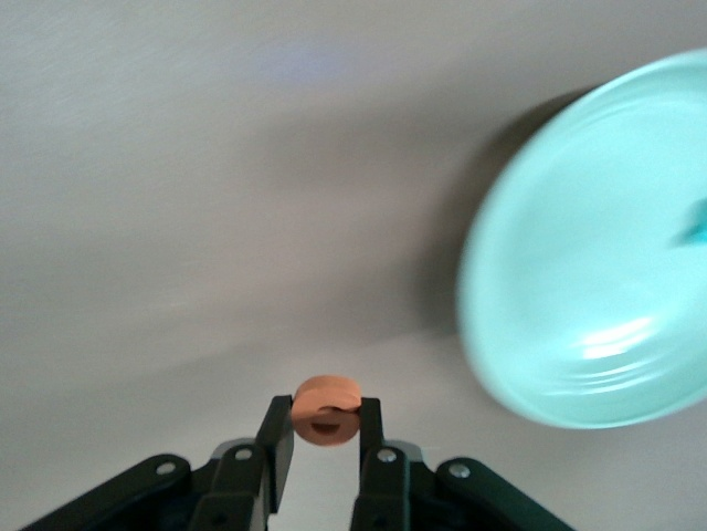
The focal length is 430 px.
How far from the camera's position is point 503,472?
0.290m

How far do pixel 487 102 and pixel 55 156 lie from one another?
0.641 ft

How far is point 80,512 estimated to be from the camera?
0.094 meters

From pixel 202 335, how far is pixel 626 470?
0.307 meters

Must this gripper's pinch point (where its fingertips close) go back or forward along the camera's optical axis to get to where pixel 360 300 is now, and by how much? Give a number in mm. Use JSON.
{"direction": "forward", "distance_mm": 65}

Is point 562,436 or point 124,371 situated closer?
point 124,371

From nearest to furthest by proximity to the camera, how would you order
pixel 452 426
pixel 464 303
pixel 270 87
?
1. pixel 270 87
2. pixel 464 303
3. pixel 452 426

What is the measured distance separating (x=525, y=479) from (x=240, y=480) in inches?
10.12

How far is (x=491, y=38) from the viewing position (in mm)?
188

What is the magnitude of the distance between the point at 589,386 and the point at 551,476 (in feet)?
0.276

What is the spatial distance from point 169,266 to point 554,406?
228 mm

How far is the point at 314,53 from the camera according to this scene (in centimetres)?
18.3

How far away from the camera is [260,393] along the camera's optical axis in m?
0.244

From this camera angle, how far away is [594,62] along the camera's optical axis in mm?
196

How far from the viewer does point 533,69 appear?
19.4 cm

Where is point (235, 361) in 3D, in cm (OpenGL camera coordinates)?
(-6.6, -5.2, -23.4)

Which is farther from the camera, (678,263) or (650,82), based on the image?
(678,263)

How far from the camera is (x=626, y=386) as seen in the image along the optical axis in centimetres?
25.9

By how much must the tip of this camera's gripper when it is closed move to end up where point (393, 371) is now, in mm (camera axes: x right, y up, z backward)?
(33, 0, -84)

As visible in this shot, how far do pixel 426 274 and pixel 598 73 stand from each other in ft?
0.409

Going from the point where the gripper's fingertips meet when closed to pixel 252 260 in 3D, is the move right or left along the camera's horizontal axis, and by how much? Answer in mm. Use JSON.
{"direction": "left", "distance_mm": 41}

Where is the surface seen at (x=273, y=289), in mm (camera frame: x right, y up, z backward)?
(-43, -11, -221)

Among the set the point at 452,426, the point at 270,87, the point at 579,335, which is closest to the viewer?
the point at 270,87

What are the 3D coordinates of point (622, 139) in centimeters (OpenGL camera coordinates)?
(13.1, 6.2, -20.8)

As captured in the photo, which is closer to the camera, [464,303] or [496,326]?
[464,303]

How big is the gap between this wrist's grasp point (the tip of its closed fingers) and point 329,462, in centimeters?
12.4

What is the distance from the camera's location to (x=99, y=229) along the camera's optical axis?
7.87 inches
